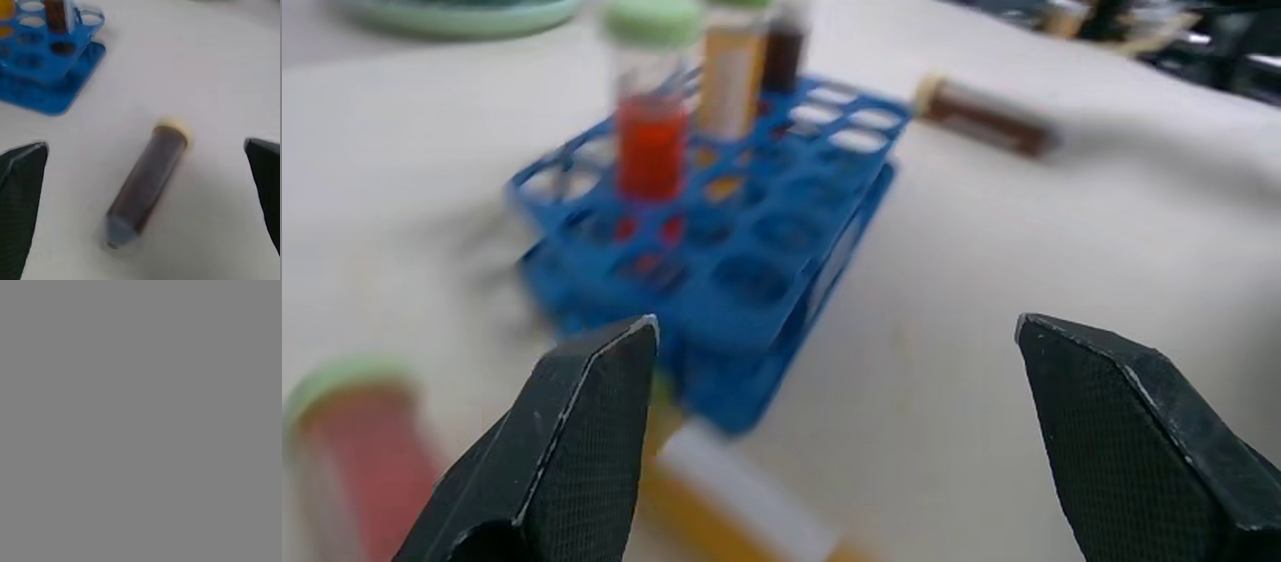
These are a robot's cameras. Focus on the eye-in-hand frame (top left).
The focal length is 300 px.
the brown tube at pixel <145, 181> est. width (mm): 26
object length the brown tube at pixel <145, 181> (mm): 103
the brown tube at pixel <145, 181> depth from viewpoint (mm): 202
